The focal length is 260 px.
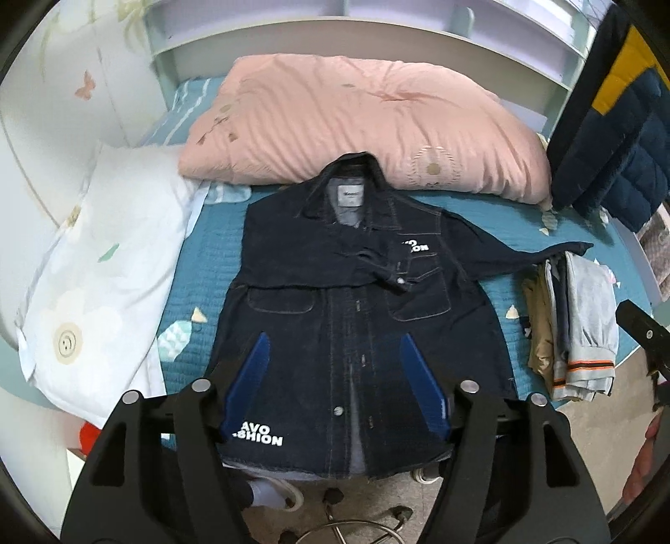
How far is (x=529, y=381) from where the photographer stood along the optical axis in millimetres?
356

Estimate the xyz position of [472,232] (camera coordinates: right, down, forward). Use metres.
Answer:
(0.313, -0.086, 0.525)

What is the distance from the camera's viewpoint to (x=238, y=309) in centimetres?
42.8

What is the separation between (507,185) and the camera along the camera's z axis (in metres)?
0.512

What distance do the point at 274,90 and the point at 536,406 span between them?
2.199 feet

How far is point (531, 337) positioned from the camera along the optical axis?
0.398 meters

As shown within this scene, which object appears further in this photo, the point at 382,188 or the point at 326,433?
the point at 382,188

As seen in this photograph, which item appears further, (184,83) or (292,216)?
(184,83)

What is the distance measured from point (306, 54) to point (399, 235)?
0.758 metres

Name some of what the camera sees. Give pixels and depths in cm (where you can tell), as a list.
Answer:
- pink duvet [356,117]: 47.7 cm
- teal quilted bedspread [469,209]: 57.3 cm
- white pillow [105,272]
- dark denim jacket [335,327]: 41.7 cm

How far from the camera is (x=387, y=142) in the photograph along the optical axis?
48.4cm

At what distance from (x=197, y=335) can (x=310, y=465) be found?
0.942ft

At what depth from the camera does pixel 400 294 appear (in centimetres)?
44.8

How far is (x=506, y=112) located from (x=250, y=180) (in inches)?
27.36

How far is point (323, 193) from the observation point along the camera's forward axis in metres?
0.523

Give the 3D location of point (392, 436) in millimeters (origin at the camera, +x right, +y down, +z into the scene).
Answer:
(87, 253, 326)

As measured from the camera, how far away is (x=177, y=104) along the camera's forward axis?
694 millimetres

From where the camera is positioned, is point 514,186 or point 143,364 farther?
point 514,186
